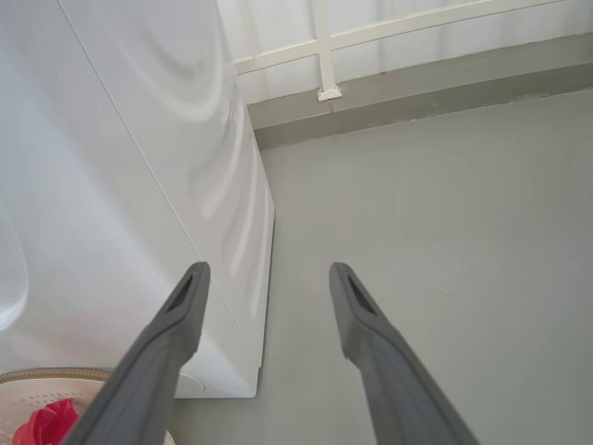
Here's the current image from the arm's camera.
Input: From this vantage point, how far off is point column 367, row 203, in centimeters? Roughly is fine. Say it as you would aloud.
Output: Seventy-one centimetres.
Input: Looking at this photo, is point column 46, row 409 farther from the camera than point column 577, row 98? Answer yes or no.
Output: No.
Input: I'm trying to tell which is farther from the camera, point column 133, row 292 or point column 111, row 151.
Output: Point column 133, row 292.
Input: Point column 149, row 185 is how far from point column 133, row 292, in centimeters? Roughly is fine. Say it as you would aloud.
Output: Nine centimetres.
Input: Is point column 61, row 336 at less than 50 centimetres from the camera? Answer yes or no.
Output: Yes.
Input: how far between point column 46, row 409 and point column 577, row 98
Give it in centimeters. Roughly is fine. Say it as you would aloud.
Output: One hundred thirty-one centimetres.
Input: Range to point column 149, row 185, in centimeters? Roughly is fine. Say it as you would aloud.
Output: Twenty-two centimetres.
Input: How much is the distance from point column 111, row 151 to point column 61, row 336, in centimeters? Roughly is fine. Say it as you would aloud.
Output: Twenty-three centimetres.
